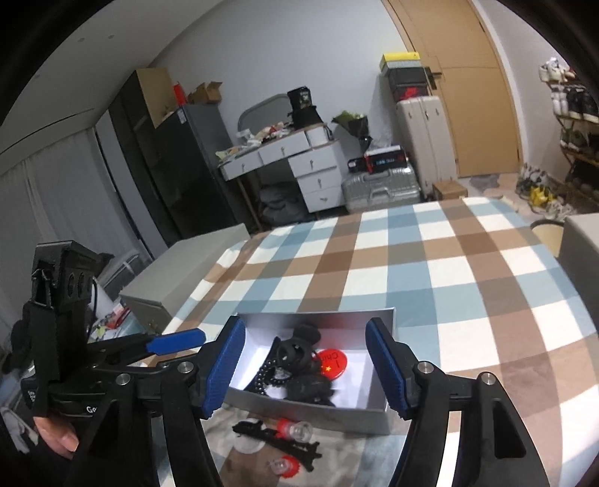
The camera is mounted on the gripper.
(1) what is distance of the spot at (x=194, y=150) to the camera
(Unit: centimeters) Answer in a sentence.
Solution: From the viewpoint of this photo, the spot at (x=194, y=150) is 168.5 cm away.
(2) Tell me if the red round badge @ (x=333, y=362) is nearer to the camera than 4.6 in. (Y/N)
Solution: N.
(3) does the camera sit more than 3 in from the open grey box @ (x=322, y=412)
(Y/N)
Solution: Y.
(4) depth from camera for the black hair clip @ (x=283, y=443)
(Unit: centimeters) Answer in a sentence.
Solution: The black hair clip @ (x=283, y=443) has a depth from the camera of 15.6 cm.
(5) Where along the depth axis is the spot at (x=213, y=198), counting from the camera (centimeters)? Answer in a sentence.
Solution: The spot at (x=213, y=198) sits 193.3 cm from the camera.
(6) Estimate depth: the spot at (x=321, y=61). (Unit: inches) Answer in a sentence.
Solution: Relative to the camera, the spot at (x=321, y=61) sits at a depth of 55.7 in.
